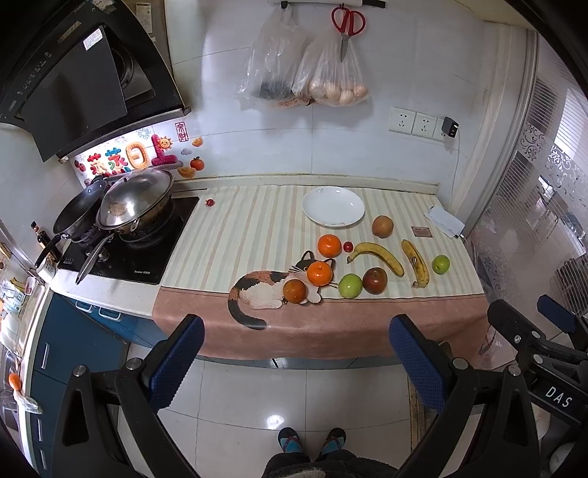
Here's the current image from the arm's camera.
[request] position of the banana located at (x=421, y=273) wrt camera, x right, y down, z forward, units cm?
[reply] (35.3, 6.1, 55.3)
